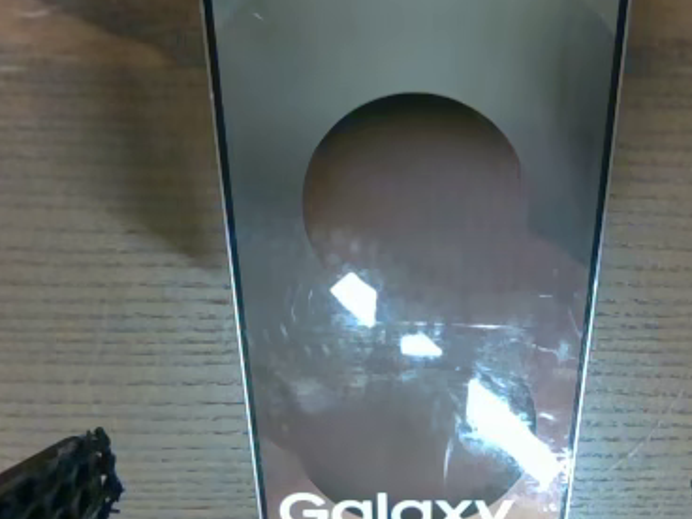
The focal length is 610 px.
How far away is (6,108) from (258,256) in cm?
5.8

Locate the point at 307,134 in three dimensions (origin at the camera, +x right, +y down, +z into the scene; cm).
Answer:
(-0.7, -2.4, 11.8)

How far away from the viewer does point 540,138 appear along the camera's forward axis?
0.376 ft

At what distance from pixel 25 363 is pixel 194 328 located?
0.137 ft

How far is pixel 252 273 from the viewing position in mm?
130

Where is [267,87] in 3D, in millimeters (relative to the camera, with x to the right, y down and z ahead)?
(-14, -32, 116)

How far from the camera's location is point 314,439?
0.474 feet

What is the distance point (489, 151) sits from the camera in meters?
0.12

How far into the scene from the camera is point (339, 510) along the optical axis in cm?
15.1

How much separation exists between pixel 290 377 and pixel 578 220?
0.07 metres

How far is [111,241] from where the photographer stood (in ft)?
0.46

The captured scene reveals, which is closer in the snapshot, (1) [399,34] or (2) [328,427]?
(1) [399,34]

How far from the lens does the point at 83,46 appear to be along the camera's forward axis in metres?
0.13

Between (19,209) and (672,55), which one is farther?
(19,209)

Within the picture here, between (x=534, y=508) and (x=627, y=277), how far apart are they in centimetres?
6.2

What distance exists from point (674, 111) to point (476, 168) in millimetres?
45

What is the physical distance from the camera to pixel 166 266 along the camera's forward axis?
0.14 meters

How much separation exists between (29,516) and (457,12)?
10.1 centimetres

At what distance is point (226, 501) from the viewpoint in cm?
16.6

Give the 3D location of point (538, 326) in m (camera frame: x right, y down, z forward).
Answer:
(0.042, 0.015, 0.129)

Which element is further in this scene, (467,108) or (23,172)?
(23,172)
